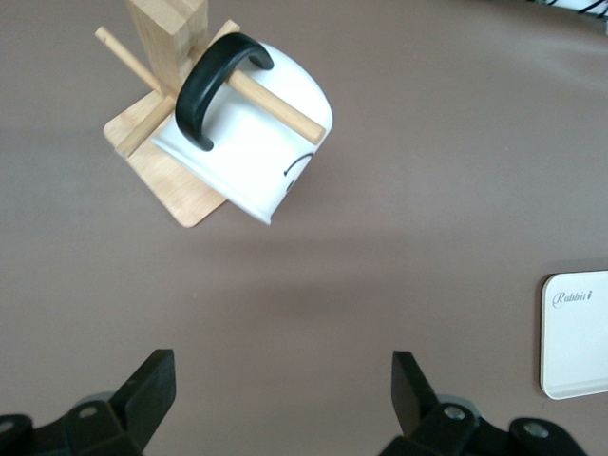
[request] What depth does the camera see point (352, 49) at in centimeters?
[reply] It's 53.0 cm away.
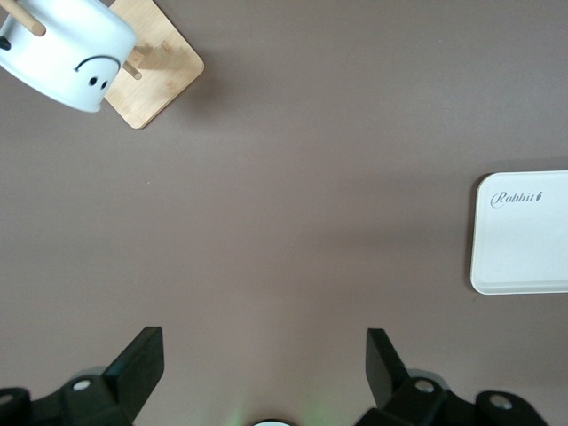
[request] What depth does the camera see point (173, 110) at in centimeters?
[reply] It's 57.0 cm away.
